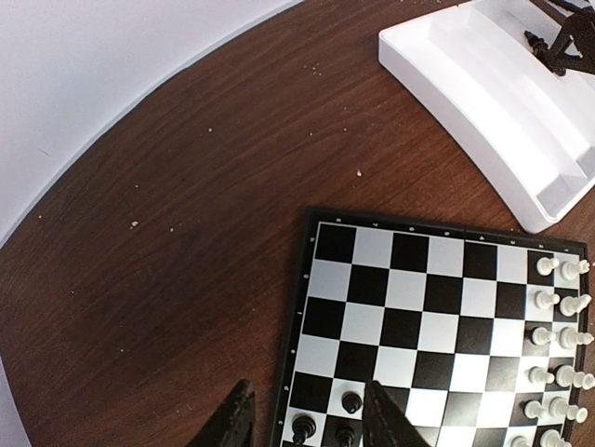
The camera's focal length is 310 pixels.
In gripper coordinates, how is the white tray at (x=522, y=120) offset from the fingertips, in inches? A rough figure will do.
9 in right, then 3 in up, then 9 in forward
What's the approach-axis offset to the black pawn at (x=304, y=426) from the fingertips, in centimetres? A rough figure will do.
~7 cm
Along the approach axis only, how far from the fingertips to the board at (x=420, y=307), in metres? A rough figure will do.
~0.13 m
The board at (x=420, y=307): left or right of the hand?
right
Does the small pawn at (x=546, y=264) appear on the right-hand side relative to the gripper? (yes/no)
yes
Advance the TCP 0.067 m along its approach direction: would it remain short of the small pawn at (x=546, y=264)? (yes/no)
yes
